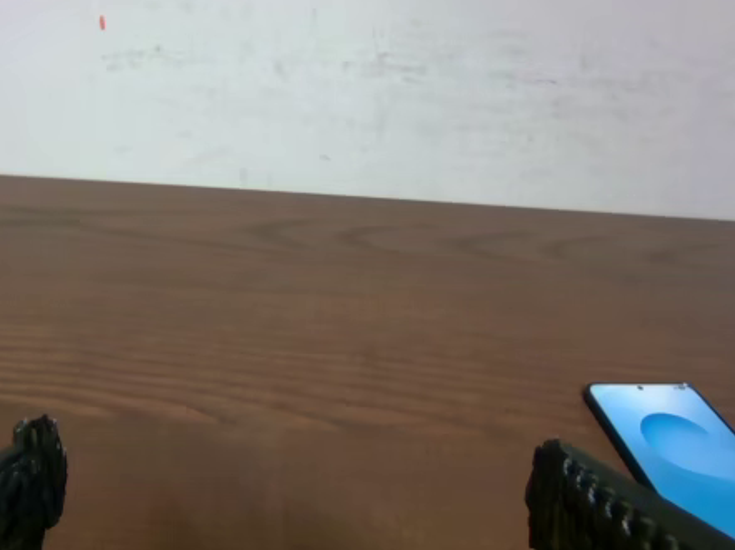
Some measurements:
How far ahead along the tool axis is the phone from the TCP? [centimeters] Roughly 16.3 centimeters.
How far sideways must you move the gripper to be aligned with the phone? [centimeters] Should be 22.5 centimeters to the right.
